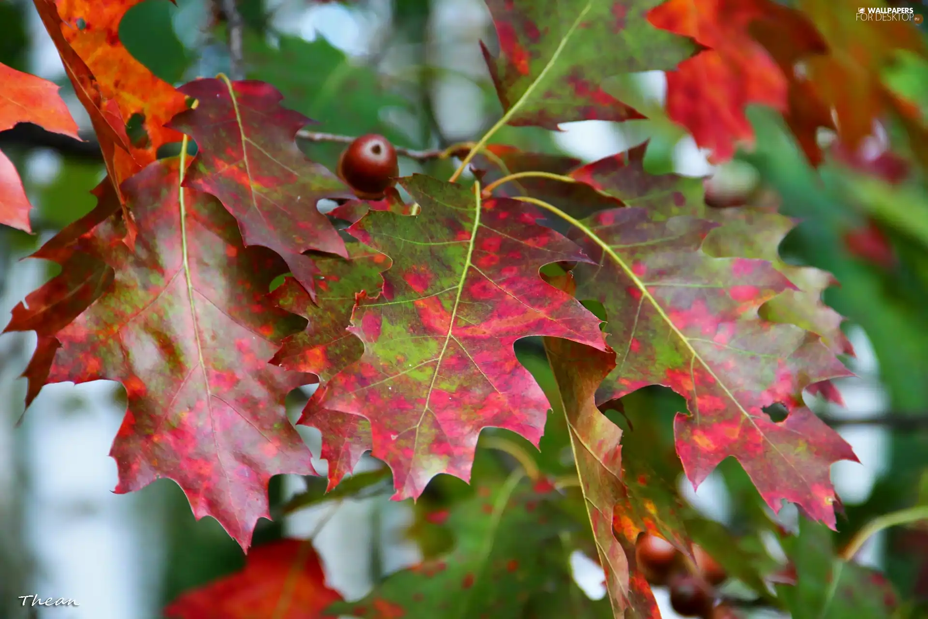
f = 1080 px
Verify: width of the small acorn at (x=369, y=166) > 4 cm? Answer yes or no.
No.
Verify: width of the red oak leaf at (x=186, y=352) > 12 cm? Answer yes or no.
No.
Tell me which of the twig at (x=400, y=149) and the red oak leaf at (x=186, y=352) is more distant from the lens.
The twig.
Estimate the camera's range to the leaf midrib at (x=454, y=307).
Roughly 29.1 cm.
How long would a straight line from the twig at (x=400, y=149) to the leaf midrib at (x=454, y=307) be?
Roughly 9.2 cm.
